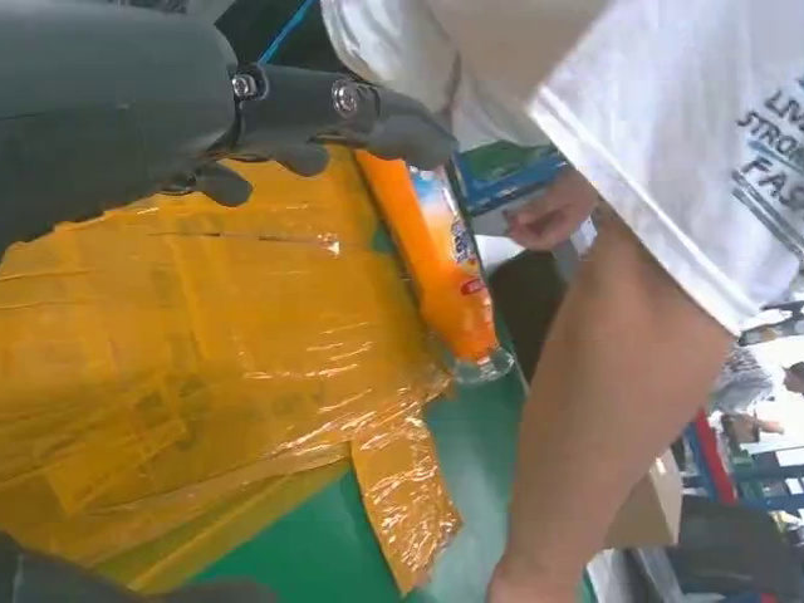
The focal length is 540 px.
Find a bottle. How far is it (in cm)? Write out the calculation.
Location: (413, 194)
Endpoints: (410, 271), (473, 245)
Span in pixels = sqrt((473 - 410)^2 + (271 - 245)^2) = 68 px
Real span ≈ 7.3 cm
Depth = focal length * real span / span in pixels = 540 * 7.3 / 68 = 58.0 cm
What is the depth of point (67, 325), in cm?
26.1
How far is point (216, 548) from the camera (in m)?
0.300
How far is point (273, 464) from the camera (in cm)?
34.9
